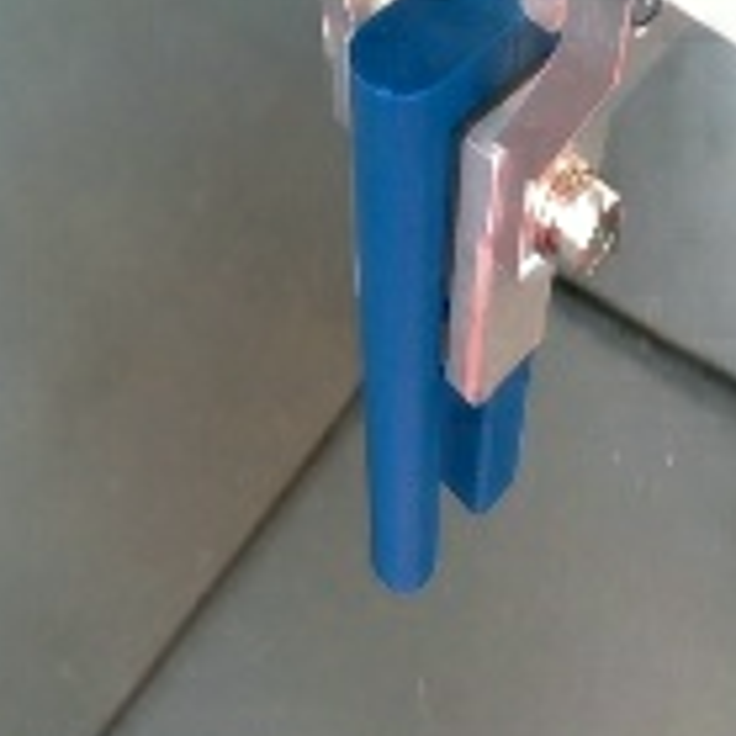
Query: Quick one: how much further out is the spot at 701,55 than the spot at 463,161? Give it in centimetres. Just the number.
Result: 26.3
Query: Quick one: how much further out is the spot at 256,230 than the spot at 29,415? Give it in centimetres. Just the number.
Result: 5.8
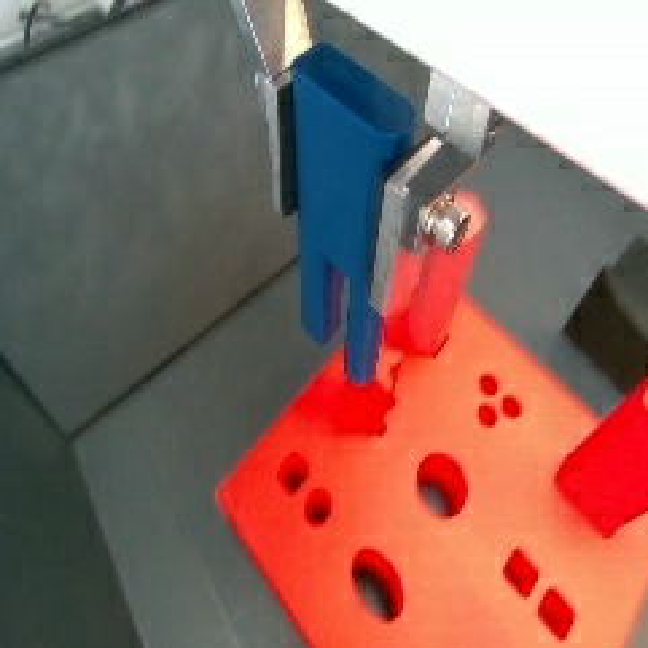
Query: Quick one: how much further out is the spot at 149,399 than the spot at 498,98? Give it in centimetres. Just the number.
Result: 30.0
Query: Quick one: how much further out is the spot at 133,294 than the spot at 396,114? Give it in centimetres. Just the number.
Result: 25.4
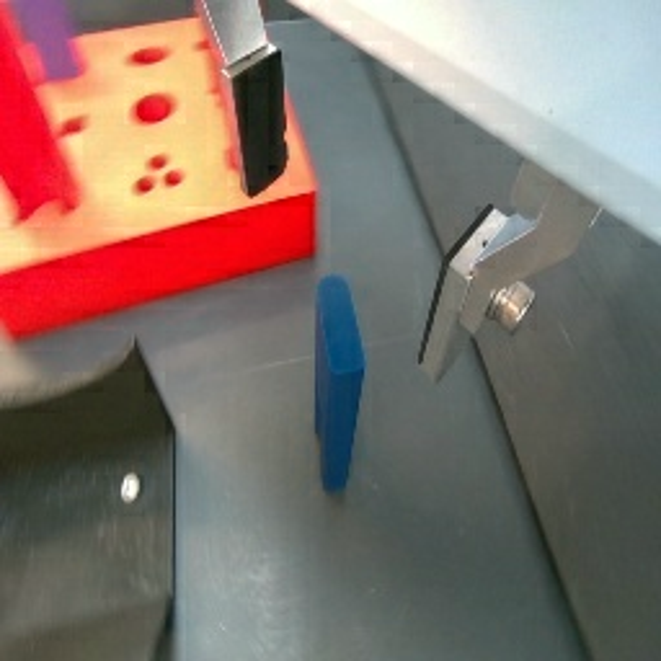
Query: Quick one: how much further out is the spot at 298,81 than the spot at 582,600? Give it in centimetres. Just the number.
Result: 23.9
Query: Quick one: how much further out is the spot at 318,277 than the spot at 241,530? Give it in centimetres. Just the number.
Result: 8.7
